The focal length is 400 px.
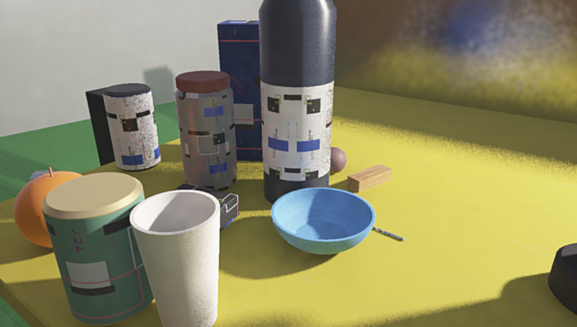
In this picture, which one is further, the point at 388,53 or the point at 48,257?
the point at 388,53

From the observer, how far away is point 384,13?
97.4cm

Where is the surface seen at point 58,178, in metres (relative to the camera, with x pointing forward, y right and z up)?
(0.418, -0.237, -0.015)

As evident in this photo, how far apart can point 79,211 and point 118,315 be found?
0.324 feet

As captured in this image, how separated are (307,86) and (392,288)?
0.227 metres

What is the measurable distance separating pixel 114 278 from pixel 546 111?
875 millimetres

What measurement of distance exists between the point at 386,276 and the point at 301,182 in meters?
0.156

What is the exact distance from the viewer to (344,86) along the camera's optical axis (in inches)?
43.51

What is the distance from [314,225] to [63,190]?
0.852ft

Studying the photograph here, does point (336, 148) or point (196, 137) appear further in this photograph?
point (336, 148)

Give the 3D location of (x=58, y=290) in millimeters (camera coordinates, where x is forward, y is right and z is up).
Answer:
(376, -213, -118)

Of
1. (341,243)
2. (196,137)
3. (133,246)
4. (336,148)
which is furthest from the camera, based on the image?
(336,148)

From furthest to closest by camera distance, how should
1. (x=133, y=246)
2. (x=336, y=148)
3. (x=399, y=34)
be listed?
(x=399, y=34)
(x=336, y=148)
(x=133, y=246)

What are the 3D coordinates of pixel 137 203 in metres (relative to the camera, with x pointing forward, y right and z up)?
(0.319, -0.119, -0.031)

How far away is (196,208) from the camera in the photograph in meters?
0.333

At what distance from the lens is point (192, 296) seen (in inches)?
12.01

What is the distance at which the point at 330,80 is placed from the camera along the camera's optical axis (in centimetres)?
46.6

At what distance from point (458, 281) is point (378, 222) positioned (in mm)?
118

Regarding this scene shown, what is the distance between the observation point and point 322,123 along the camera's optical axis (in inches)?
18.77

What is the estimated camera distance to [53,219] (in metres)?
0.294

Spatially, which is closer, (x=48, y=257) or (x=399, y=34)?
(x=48, y=257)

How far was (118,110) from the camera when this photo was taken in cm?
56.9

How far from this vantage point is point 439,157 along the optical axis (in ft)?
2.176
